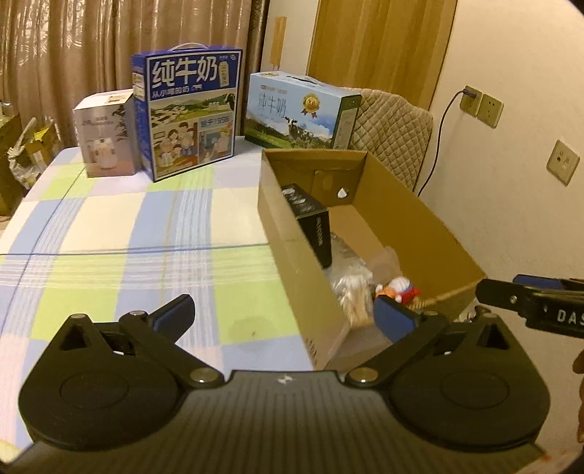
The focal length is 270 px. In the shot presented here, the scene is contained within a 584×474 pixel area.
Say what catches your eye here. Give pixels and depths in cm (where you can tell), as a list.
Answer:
- crinkled clear bag (350, 288)
- light blue milk carton (299, 111): 61.7 cm
- small red-and-white toy (401, 288): 35.3 cm
- small white box (106, 135): 47.8 cm
- checked tablecloth (128, 233): 42.7 cm
- dark blue milk carton (190, 109): 50.9 cm

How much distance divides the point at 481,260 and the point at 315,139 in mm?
646

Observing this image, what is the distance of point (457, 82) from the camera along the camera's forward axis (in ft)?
2.28

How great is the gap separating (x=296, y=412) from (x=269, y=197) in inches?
14.89

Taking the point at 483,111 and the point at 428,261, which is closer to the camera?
the point at 428,261

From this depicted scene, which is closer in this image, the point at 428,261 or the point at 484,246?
the point at 428,261

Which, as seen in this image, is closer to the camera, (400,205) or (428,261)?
(428,261)

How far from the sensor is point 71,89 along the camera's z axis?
3.539 feet

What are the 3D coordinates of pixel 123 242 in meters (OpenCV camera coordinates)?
(-0.276, 0.020, 0.410)

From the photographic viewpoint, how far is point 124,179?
21.47 inches

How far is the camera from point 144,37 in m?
1.07

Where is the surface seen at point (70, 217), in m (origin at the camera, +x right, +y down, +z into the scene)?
(-0.435, -0.026, 0.426)

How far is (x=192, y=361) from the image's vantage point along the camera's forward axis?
0.211 ft

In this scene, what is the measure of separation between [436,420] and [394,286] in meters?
0.35

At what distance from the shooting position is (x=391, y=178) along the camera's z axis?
1.462 feet

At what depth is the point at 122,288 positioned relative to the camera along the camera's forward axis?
1.130 feet

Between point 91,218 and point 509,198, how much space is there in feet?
3.43

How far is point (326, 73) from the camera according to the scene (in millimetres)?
710
